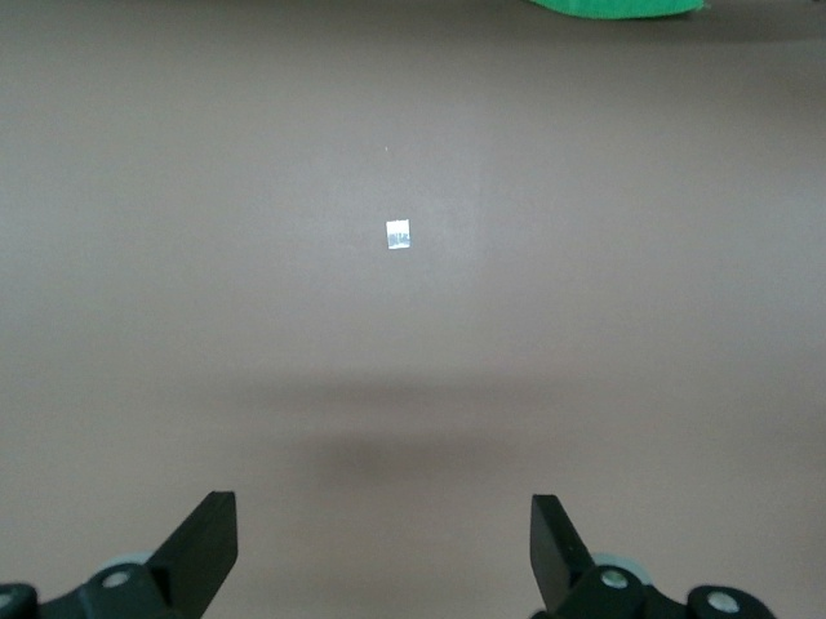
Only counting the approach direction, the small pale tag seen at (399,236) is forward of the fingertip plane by 40 centimeters.
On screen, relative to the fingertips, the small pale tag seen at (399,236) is higher.
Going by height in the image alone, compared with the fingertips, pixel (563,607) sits lower.
